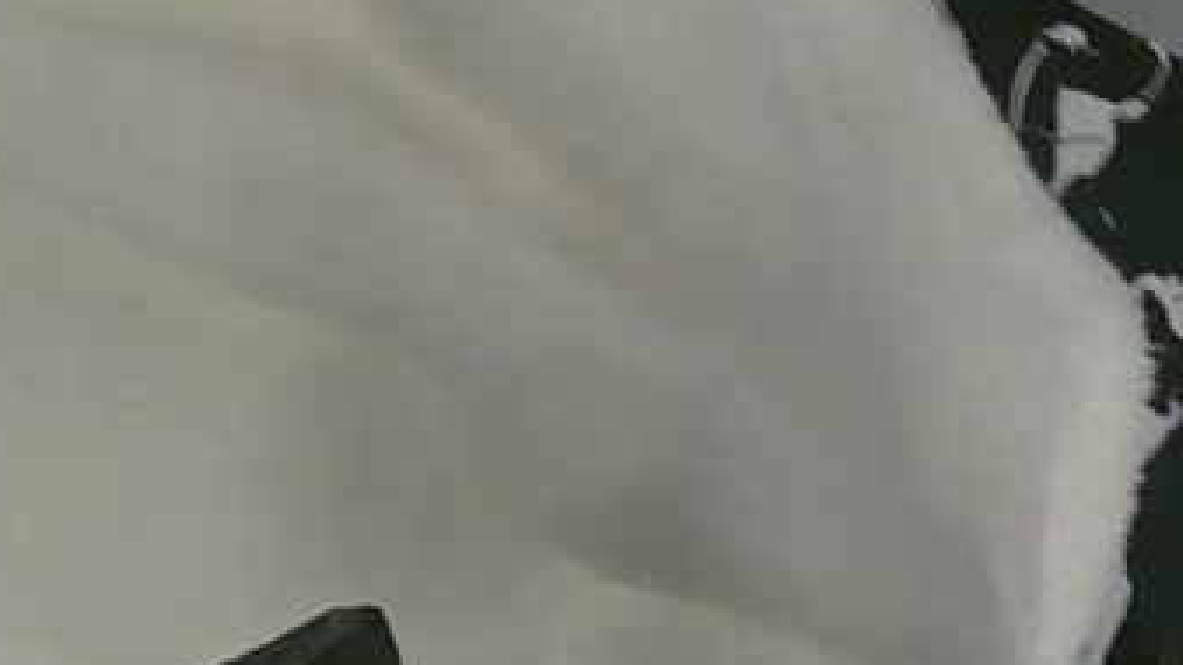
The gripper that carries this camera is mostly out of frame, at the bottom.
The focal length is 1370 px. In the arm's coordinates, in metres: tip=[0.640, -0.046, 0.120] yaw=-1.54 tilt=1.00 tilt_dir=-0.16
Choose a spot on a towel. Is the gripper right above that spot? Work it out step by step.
Towel: at (327, 110)
Going straight down, the gripper lands at: (645, 636)
Error right in the image ≈ -0.054 m
Error up in the image ≈ 0.084 m
Image right, in the arm's axes = (cos(yaw), sin(yaw)) = (cos(-1.54), sin(-1.54)) = (0.031, -1.000)
Image up, in the arm's axes = (-sin(yaw), cos(yaw)) = (1.000, 0.031)
Move = error right * image right + error up * image up = -0.054 * (0.031, -1.000) + 0.084 * (1.000, 0.031) = (0.082, 0.057) m
Goal = tip + move = (0.640, -0.046) + (0.082, 0.057) = (0.722, 0.011) m
Distance to move = sqrt(0.082^2 + 0.057^2) = 0.100 m
Lined up (within 0.02 m)? 0.100 >= 0.02, so no
